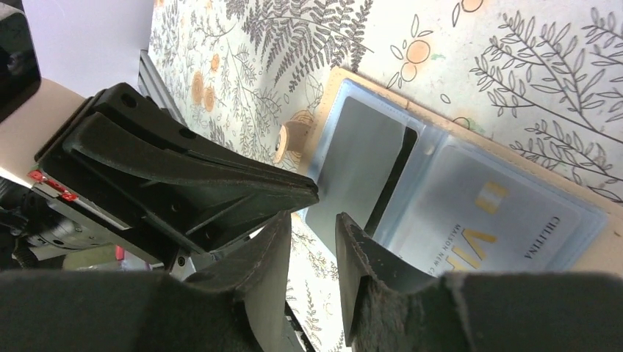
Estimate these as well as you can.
Operator: Give the depth of pixel x=283, y=253 relative to the camera.
Robot: Approx. 112 mm.
Operator: Give the depth of pixel x=89, y=130 relative to the camera.
Robot: Approx. 142 mm.
Operator: Give the depth of pixel x=344, y=207 relative to the camera.
Robot: Approx. 186 mm.
Operator: Give the depth of pixel x=322, y=138 relative to the camera.
Robot: Approx. 203 mm.
Operator: Give the depth of pixel x=129, y=256 relative to the camera.
Robot: Approx. 745 mm.
Operator: Give the depth of pixel x=43, y=171 relative to the camera.
Robot: Approx. 133 mm.
Operator: So how far away from us is pixel x=6, y=159 in this picture?
Robot: Approx. 133 mm.
